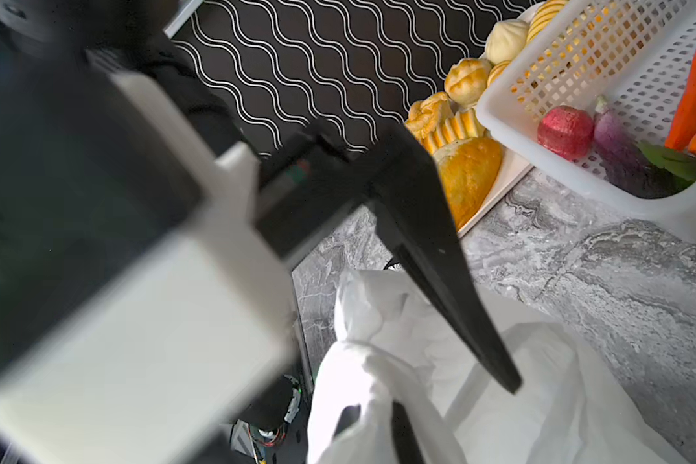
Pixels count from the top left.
Lateral offset, tool tip to the purple aubergine near <648, 182>?
Options: 9.0 inches right | 9.0 inches left

9.0 inches right

